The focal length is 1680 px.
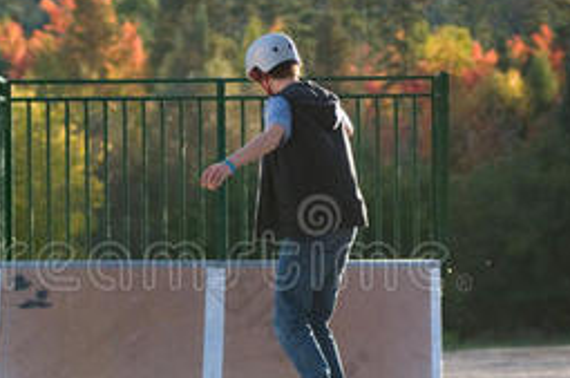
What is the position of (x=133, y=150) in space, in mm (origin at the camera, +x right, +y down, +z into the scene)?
(-4263, -1067, 47165)

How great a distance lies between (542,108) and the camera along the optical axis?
7624cm

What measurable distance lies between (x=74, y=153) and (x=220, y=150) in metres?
41.1

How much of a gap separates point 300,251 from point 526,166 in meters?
53.2

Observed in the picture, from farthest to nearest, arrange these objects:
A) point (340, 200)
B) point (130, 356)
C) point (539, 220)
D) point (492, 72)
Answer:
point (492, 72) > point (539, 220) > point (130, 356) > point (340, 200)

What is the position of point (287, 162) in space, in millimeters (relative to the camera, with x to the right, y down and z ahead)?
(12, -152, 9574)

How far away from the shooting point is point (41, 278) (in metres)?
12.2

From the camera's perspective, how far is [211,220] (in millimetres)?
41425

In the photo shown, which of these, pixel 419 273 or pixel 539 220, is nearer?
pixel 419 273

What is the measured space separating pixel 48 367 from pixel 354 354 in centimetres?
219

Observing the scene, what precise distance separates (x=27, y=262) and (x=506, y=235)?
48198mm

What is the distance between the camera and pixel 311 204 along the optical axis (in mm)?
9573

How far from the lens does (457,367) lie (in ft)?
96.5

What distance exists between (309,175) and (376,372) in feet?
8.80

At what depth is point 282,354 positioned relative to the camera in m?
11.9

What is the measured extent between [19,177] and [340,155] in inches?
1682

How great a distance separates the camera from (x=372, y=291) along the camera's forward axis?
476 inches

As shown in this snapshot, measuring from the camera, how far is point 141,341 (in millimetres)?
12086

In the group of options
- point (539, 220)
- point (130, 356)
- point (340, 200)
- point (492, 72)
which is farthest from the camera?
point (492, 72)

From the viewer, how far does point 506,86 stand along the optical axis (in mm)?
76768

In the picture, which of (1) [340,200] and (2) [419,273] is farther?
(2) [419,273]

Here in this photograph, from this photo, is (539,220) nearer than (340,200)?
No

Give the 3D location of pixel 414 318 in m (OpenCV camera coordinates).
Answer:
(0.92, 0.92, 11.98)
